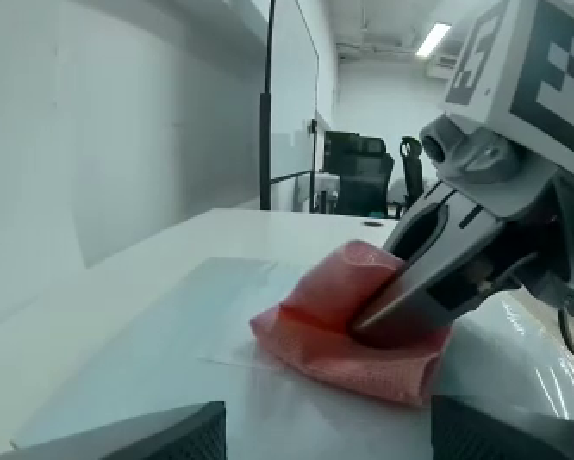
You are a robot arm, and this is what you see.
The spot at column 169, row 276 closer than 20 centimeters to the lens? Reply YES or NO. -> NO
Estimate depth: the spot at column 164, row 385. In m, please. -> Depth: 0.113 meters.
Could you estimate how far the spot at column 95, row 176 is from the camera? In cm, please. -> Close to 61.1 centimeters.
